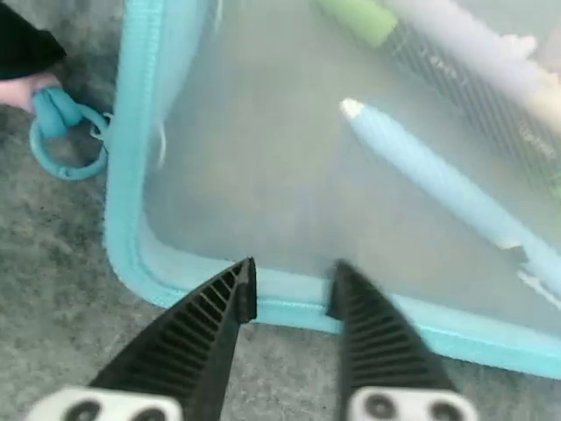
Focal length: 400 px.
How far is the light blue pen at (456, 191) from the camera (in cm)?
14.1
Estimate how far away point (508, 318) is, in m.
0.15
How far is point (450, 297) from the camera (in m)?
0.15
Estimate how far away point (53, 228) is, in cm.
13.7
